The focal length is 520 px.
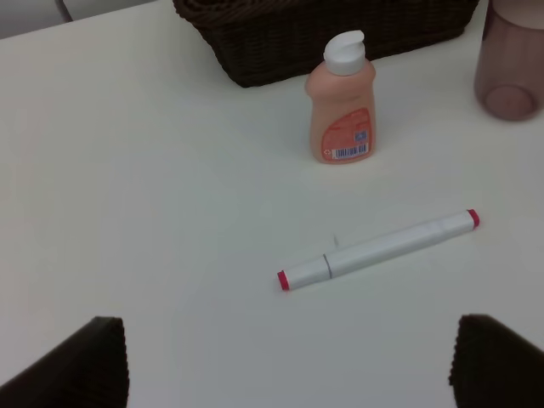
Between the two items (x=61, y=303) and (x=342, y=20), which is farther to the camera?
(x=342, y=20)

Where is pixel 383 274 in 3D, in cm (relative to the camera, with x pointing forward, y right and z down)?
(38.2, 8.3, 5.4)

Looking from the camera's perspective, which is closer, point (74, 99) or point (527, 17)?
point (527, 17)

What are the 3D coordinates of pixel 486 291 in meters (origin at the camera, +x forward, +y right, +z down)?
(0.366, 0.151, 0.064)

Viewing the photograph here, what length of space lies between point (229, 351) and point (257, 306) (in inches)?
1.48

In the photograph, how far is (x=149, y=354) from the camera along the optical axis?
1.200 ft

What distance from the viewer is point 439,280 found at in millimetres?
375

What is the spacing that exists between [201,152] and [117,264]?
125 millimetres

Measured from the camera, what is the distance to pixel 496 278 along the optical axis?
1.219ft

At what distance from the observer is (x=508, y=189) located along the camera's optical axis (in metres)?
0.414

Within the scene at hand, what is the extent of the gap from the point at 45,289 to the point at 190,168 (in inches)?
6.00

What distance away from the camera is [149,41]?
56.7 centimetres

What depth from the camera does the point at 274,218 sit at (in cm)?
42.0

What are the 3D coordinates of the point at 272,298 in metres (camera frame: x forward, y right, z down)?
(0.380, 0.001, 0.072)

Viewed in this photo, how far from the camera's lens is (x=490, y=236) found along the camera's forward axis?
0.391 meters

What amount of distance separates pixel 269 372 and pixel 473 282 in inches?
6.23

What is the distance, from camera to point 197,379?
35.2 centimetres

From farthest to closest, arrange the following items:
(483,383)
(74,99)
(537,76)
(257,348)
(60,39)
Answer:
(60,39) → (74,99) → (537,76) → (257,348) → (483,383)

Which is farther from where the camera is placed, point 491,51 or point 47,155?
point 47,155

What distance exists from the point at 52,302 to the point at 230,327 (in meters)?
0.141

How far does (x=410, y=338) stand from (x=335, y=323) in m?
0.052

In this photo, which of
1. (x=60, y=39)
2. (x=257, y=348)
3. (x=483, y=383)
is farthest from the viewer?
(x=60, y=39)

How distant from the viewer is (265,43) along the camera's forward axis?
1.516 ft
